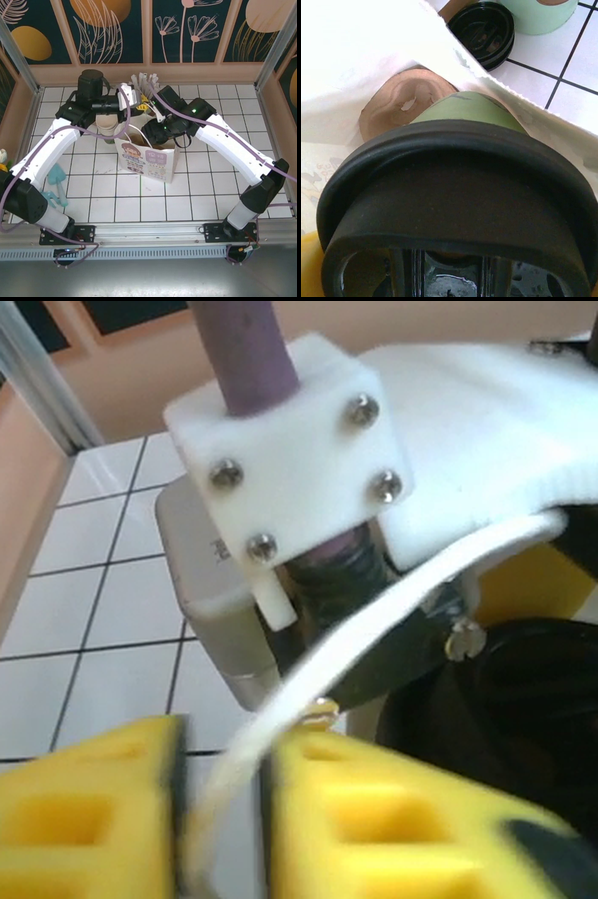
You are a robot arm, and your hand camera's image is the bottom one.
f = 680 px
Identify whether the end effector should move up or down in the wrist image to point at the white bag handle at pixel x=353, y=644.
up
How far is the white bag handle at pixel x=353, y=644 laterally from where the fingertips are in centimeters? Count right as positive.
1.5
